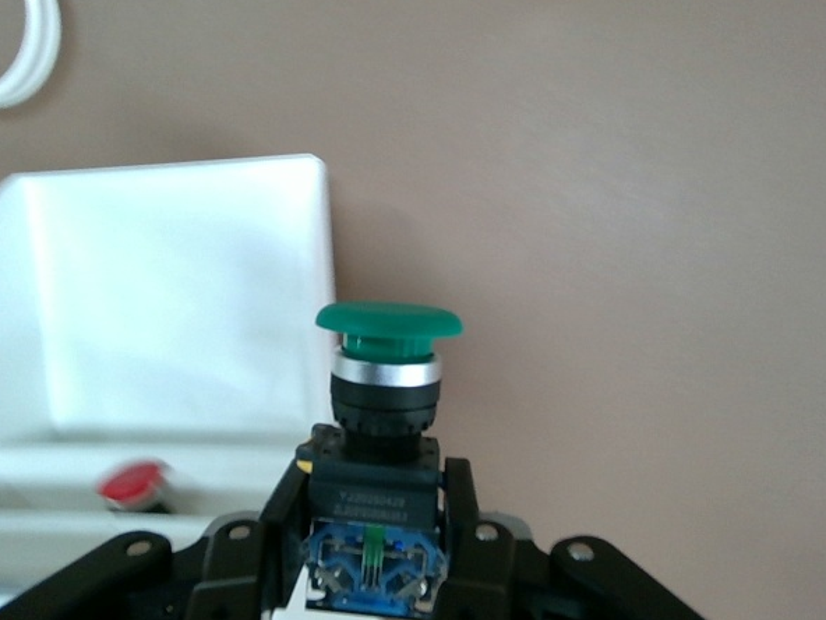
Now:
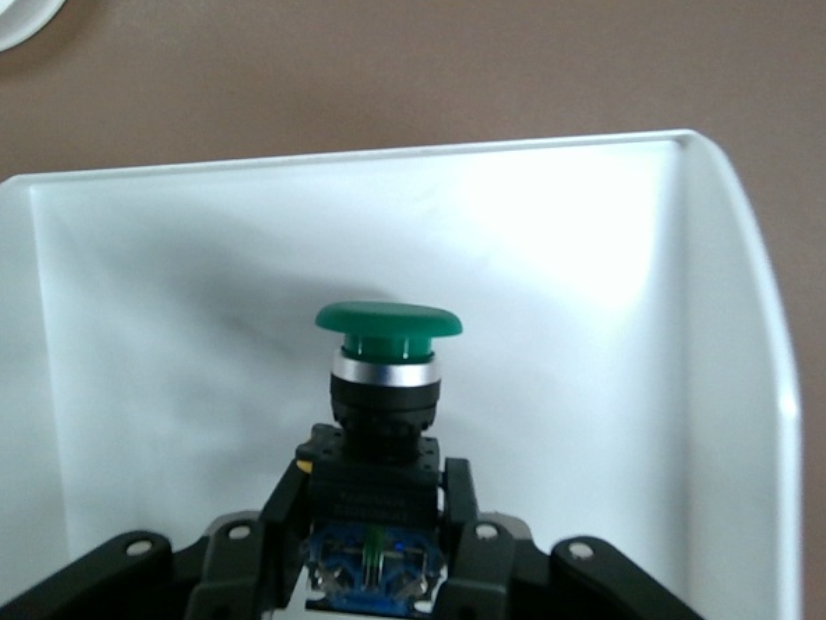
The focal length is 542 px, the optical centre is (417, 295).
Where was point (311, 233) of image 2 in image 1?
[160, 209]
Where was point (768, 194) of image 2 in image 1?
[421, 187]
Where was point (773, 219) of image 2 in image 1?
[425, 201]
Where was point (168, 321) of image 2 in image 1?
[95, 253]
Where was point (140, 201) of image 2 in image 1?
[80, 194]
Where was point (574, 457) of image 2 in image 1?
[286, 317]
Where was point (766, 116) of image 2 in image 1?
[418, 145]
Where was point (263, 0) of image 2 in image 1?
[153, 82]
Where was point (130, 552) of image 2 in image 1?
on the gripper
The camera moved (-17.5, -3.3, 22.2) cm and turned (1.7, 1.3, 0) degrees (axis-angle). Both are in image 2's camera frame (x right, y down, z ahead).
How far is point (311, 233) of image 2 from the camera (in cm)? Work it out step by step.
In image 1: (160, 209)
Lens distortion: small
Corrected for the turn = (160, 209) rotated by (-1.7, -1.3, 0) degrees = (146, 225)
Parallax in x = 146 - 311 = -165 px
Pixels from centre = 146 - 417 = -271 px
Depth = (focal length · move right - pixels from centre · move ahead) / parallax = (542 · (-17.5) - (-271) · 22.2) / (-165) = (-9485 - (-6016.2)) / (-165) = -3468.8 / (-165) = 21.0 cm
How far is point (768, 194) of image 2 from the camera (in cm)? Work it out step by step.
In image 1: (421, 187)
Lens distortion: small
Corrected for the turn = (421, 187) rotated by (-1.7, -1.3, 0) degrees = (409, 204)
Parallax in x = 409 - 768 = -359 px
Pixels from centre = 409 - 417 = -8 px
Depth = (focal length · move right - pixels from centre · move ahead) / parallax = (542 · (-17.5) - (-8) · 22.2) / (-359) = (-9485 - (-177.6)) / (-359) = -9307.4 / (-359) = 25.9 cm
